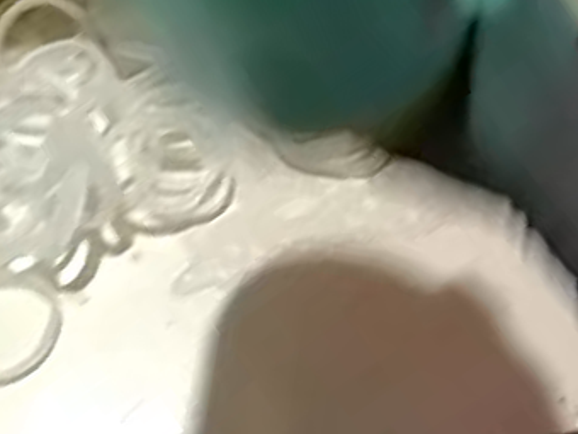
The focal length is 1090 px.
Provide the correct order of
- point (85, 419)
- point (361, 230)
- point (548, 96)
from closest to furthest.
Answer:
point (548, 96) < point (85, 419) < point (361, 230)

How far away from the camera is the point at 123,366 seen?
1.942 ft

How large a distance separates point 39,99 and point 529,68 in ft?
1.144

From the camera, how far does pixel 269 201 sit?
64.1 cm

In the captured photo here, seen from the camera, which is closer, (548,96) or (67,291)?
(548,96)

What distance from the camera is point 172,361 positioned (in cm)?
59.4

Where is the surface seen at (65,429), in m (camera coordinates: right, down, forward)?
(-0.117, 0.112, 0.565)

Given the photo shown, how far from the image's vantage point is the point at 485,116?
399mm

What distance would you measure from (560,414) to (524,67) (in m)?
0.262

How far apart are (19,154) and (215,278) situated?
5.53 inches

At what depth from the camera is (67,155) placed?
2.041ft

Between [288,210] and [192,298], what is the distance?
3.06 inches

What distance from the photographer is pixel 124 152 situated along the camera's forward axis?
25.13 inches

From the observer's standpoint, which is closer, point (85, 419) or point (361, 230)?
point (85, 419)

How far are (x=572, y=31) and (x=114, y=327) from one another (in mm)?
323

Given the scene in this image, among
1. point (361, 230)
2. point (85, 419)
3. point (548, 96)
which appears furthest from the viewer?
point (361, 230)

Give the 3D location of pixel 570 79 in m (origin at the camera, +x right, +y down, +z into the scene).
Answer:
(0.098, -0.048, 0.386)

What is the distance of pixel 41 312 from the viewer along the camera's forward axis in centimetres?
60.1

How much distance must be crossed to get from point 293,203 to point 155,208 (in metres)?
0.082

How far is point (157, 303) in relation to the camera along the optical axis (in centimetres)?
61.4

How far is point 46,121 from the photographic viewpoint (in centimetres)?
63.6

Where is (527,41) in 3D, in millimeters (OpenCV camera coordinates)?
(84, -62, 387)

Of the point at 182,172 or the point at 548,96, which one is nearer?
the point at 548,96
